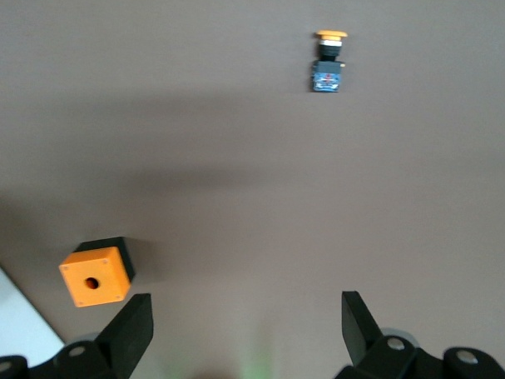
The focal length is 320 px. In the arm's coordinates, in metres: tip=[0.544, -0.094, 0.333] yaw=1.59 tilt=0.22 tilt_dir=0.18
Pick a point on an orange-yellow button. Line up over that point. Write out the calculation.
Orange-yellow button: pixel (95, 275)
Spot straight below the gripper: (250, 147)
Error right in the image ≈ -0.235 m
Error up in the image ≈ -0.174 m
Image right, in the arm's axes = (cos(yaw), sin(yaw)) = (cos(1.59), sin(1.59)) = (-0.019, 1.000)
Image up, in the arm's axes = (-sin(yaw), cos(yaw)) = (-1.000, -0.019)
Move = error right · image right + error up · image up = -0.235 · (-0.019, 1.000) + (-0.174) · (-1.000, -0.019) = (0.178, -0.232) m
New position = tip + move = (0.544, -0.094) + (0.178, -0.232) = (0.722, -0.326) m
Distance to move = √(0.178² + (-0.232)²) = 0.292 m
Lined up before the move (within 0.02 m)? 0.292 ≥ 0.02, so no
